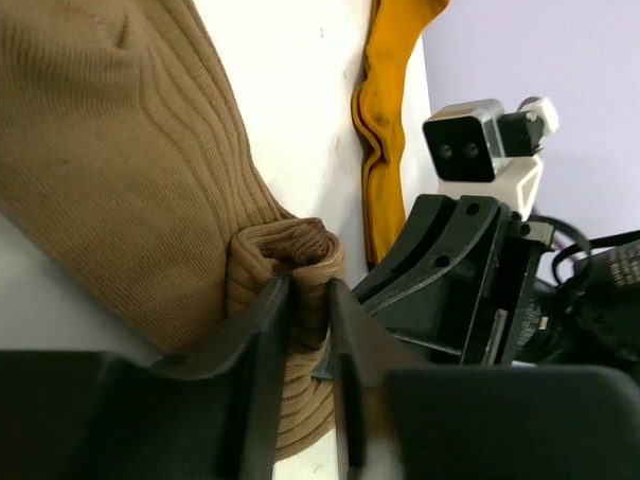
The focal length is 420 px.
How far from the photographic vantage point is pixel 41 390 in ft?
0.106

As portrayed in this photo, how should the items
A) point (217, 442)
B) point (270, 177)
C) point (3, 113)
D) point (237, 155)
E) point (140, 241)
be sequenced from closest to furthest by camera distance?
point (217, 442) → point (3, 113) → point (140, 241) → point (237, 155) → point (270, 177)

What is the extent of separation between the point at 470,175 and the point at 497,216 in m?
0.046

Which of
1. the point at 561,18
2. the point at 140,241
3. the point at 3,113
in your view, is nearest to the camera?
the point at 3,113

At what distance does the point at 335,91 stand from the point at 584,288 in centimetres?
18.4

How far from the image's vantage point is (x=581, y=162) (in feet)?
1.682

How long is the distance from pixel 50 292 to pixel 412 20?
35.8 cm

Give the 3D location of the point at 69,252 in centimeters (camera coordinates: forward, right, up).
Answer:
(9.9, -6.0, -0.3)

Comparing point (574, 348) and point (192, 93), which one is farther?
point (574, 348)

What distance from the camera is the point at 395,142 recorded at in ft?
1.083

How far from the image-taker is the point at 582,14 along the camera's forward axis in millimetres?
436

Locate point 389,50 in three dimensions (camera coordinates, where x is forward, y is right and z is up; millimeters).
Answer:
(323, 55, 150)

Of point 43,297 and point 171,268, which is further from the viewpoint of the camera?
point 171,268

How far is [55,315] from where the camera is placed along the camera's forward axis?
100 mm

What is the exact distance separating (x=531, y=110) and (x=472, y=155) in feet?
0.127

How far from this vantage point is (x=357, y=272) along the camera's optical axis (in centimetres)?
28.3

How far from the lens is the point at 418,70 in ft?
1.486

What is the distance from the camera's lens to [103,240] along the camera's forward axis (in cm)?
10.5

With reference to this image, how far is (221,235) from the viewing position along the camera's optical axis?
139 millimetres

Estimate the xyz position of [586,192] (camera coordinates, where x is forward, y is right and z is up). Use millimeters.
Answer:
(529, 346, 62)

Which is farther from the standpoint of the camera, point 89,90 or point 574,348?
point 574,348

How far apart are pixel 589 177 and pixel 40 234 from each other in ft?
1.945
